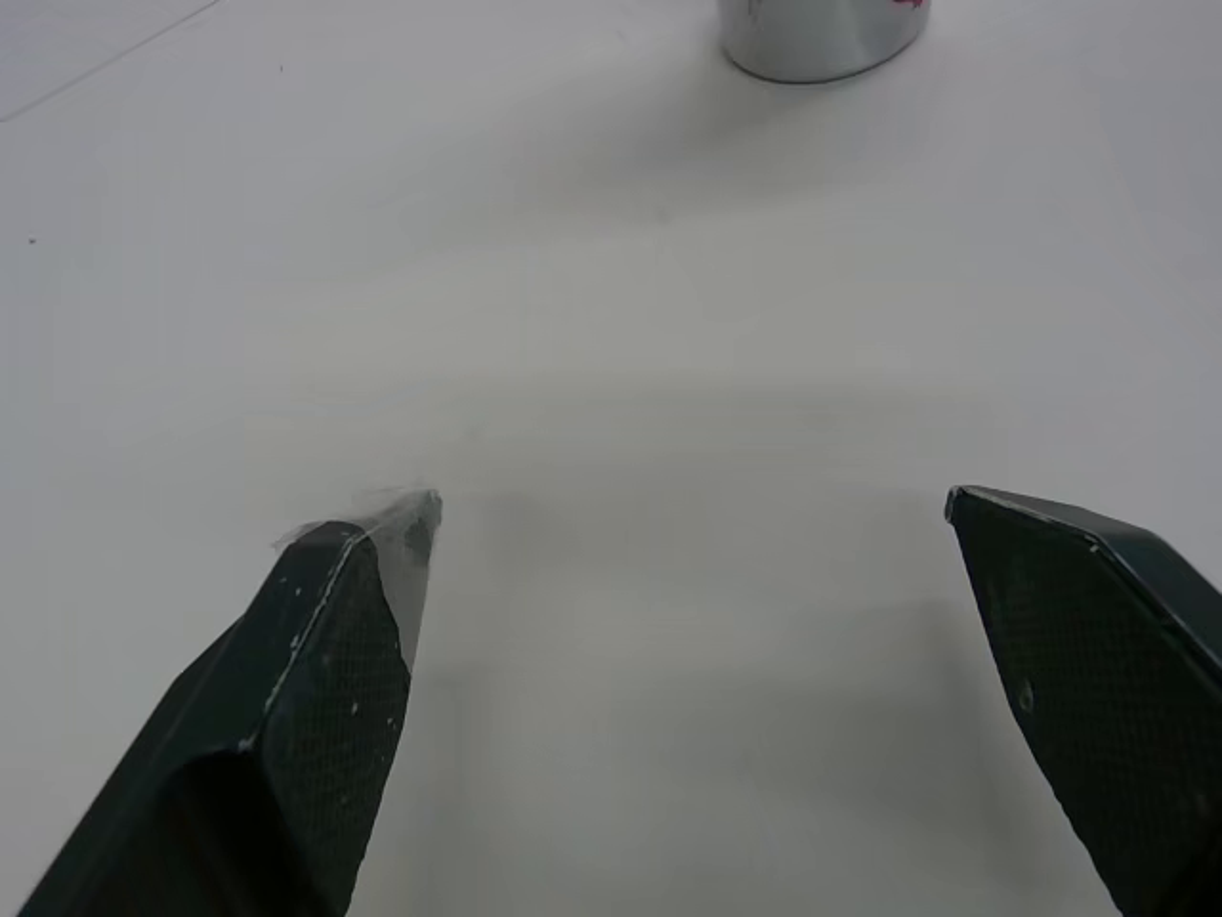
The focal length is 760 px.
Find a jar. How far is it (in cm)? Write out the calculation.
Position in the image: (818, 35)
Edge pixels: (720, 42), (911, 42)
Size in pixels = 911 − 720 = 191 px
Actual size ≈ 4.4 cm
Depth = focal length × actual size / size in pixels = 760 × 4.4 / 191 = 17.5 cm
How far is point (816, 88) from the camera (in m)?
0.175
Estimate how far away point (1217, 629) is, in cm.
6.0
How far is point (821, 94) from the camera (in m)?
0.174
